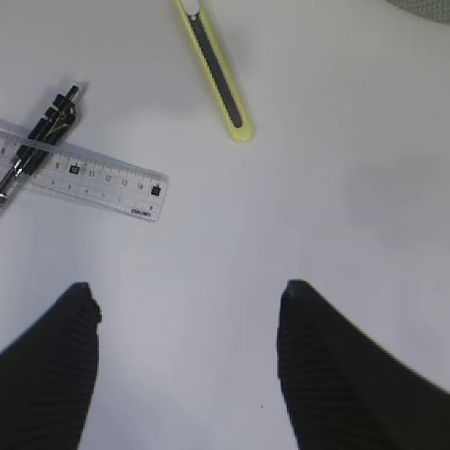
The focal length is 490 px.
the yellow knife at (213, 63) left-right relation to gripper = right
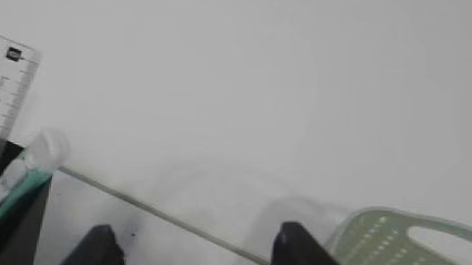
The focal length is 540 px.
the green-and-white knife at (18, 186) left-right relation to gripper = left
